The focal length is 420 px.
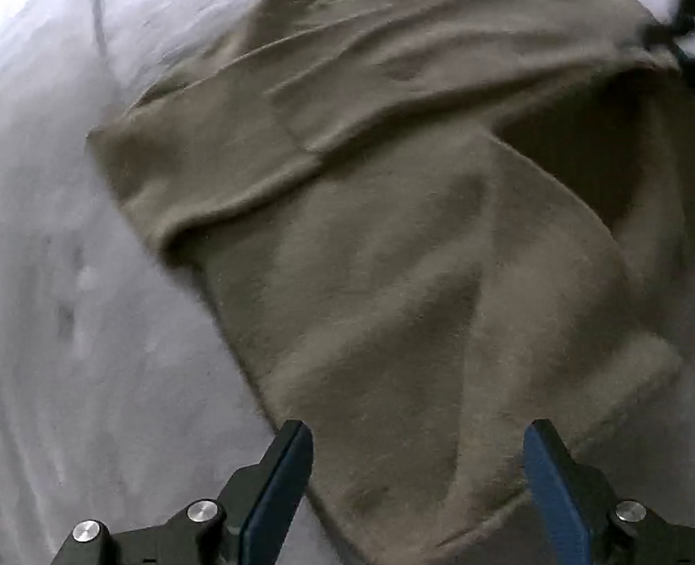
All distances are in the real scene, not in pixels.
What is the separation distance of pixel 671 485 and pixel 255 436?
23.1cm

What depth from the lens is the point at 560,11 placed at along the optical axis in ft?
0.960

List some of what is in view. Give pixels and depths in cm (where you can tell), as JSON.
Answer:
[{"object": "taupe knit sweater", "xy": [402, 234], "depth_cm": 23.7}, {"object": "pale lavender blanket", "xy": [17, 275]}]

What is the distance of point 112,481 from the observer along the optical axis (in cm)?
19.7

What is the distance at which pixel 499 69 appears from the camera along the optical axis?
0.271 metres

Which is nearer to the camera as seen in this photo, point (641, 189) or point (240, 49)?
point (641, 189)

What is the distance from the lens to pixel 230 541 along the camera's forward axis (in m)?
0.066

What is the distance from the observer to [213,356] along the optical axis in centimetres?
22.4

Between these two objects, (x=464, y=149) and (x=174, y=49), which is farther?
(x=174, y=49)

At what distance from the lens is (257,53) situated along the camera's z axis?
0.302 m

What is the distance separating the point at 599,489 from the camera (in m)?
0.068

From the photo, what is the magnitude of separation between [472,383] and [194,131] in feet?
0.827

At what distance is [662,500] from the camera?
0.530 ft

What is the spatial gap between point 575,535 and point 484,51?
1.051 feet

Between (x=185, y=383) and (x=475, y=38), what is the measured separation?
1.039ft

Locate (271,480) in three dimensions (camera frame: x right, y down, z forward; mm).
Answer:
(-18, 42, 84)

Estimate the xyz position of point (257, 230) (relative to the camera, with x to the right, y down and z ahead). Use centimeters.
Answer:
(-5.4, -3.1, 25.1)

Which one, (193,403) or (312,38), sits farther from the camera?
(312,38)
